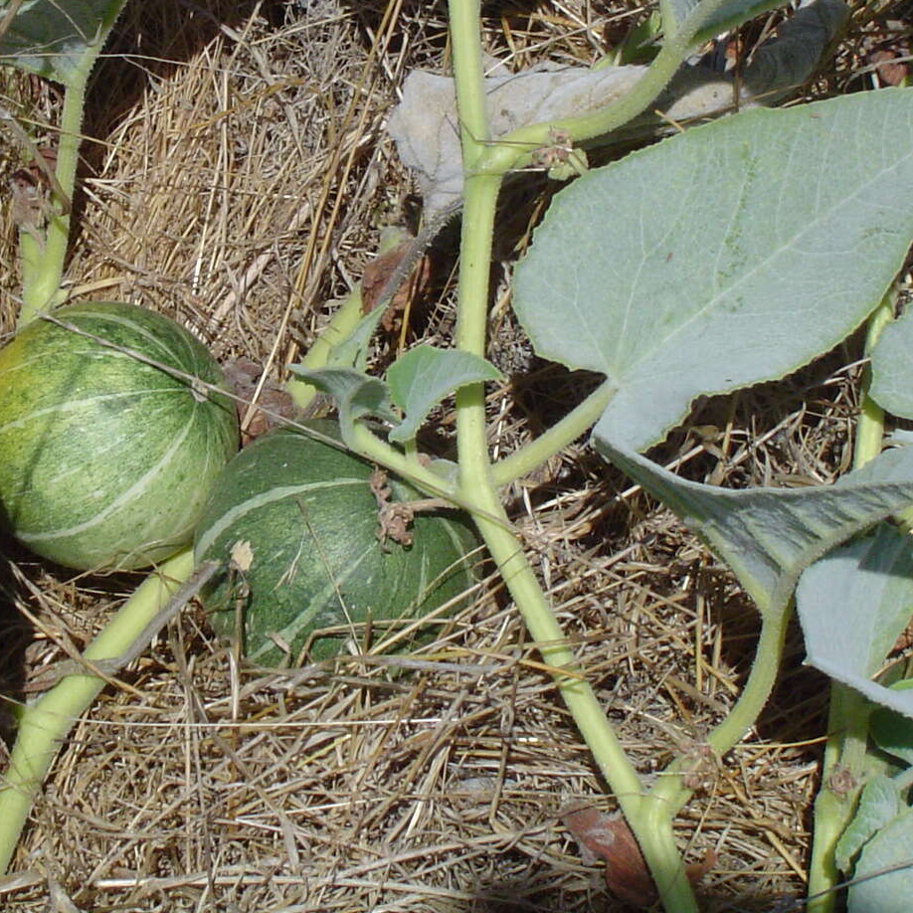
Prompt: depth check: the surface at (643, 371) vs the pale green stem seen at (63, 202), which is farther
Use a full sentence.
Response: Looking at the surface at (643, 371) and the pale green stem seen at (63, 202), the one further back is the pale green stem seen at (63, 202).

Prompt: Which one is more in the foreground, the surface at (816, 274) or the surface at (411, 737)? Use a full sentence.
Response: The surface at (816, 274) and the surface at (411, 737) differ in depth, and the closer of them is the surface at (816, 274).

Prompt: What's the 3D distance the pale green stem seen at (63, 202) to the round green gourd seen at (317, 551)? Use a full sentence.
Response: The segment joining the pale green stem seen at (63, 202) and the round green gourd seen at (317, 551) has a length of 14.1 cm.

Prompt: The round green gourd seen at (317, 551) is how far from the camera? Use a full sentence.
Response: The distance between the lens and the round green gourd seen at (317, 551) is 52.7 cm.

Prompt: What distance is the surface at (466, 480) from the camera at? Use a full sentence.
Response: The estimated depth of the surface at (466, 480) from the camera is 52.4 cm.

